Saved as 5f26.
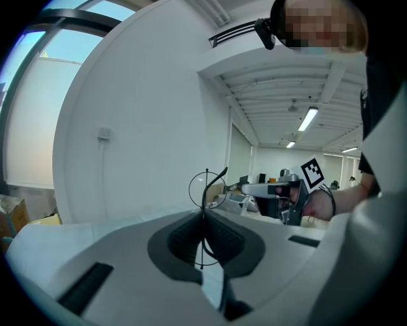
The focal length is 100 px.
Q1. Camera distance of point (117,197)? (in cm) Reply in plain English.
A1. Along the camera's viewing axis, point (117,197) is 56.4cm out.

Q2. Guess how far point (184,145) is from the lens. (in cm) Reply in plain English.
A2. The estimated depth of point (184,145) from the camera is 107.1cm.

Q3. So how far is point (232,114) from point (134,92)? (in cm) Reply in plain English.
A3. The real-world distance between point (232,114) and point (134,92) is approximately 199.3cm.

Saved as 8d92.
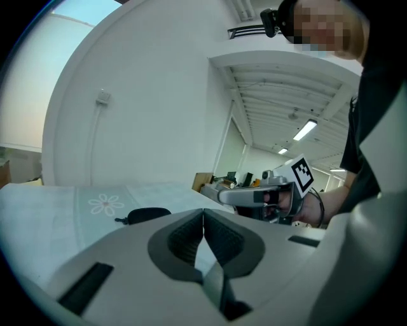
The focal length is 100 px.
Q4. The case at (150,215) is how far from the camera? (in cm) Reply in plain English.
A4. The case at (150,215) is at a depth of 30.2cm.

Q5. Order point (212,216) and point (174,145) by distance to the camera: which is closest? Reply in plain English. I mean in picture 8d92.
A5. Of point (212,216) and point (174,145), the shallower in depth is point (212,216).

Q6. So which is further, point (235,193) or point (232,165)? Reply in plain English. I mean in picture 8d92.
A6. Of point (235,193) and point (232,165), the more remote from the camera is point (232,165).

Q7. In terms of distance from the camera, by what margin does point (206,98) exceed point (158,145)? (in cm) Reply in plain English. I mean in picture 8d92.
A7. Relative to point (158,145), point (206,98) is further back by 31.9cm.

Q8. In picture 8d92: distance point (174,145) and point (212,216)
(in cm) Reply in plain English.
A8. Point (212,216) lies at a distance from point (174,145) of about 102.2cm.

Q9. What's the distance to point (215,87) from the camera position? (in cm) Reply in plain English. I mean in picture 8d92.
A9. The distance between the lens and point (215,87) is 127.3cm.

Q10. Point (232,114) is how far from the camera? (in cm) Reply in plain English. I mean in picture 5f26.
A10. Measured from the camera, point (232,114) is 203.7cm away.

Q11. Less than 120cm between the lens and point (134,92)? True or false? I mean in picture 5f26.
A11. true

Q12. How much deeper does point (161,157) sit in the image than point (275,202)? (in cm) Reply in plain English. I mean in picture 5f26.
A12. Seen from the camera, point (161,157) lies further off than point (275,202) by about 67.0cm.

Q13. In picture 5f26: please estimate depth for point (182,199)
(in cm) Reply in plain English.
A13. The distance from the camera to point (182,199) comes out to 110.6cm.

